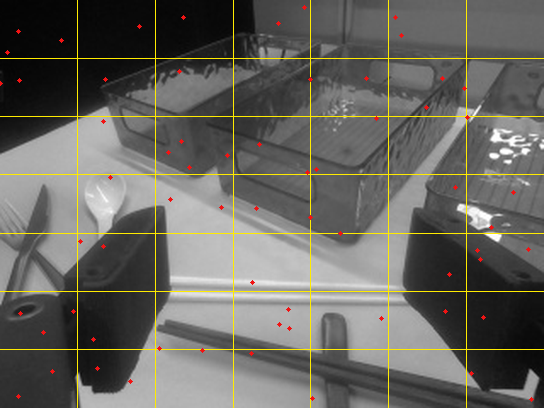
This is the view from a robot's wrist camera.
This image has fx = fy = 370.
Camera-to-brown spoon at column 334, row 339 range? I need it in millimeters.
approximately 235 mm
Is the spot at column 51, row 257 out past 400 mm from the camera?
no
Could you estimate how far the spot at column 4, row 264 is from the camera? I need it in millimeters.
approximately 319 mm
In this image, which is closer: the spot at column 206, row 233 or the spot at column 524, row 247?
the spot at column 524, row 247
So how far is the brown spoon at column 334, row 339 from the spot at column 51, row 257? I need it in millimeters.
approximately 254 mm
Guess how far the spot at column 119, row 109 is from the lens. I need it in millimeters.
approximately 422 mm
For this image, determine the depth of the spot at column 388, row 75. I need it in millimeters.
approximately 474 mm
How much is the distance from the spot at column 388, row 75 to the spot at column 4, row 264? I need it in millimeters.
approximately 470 mm
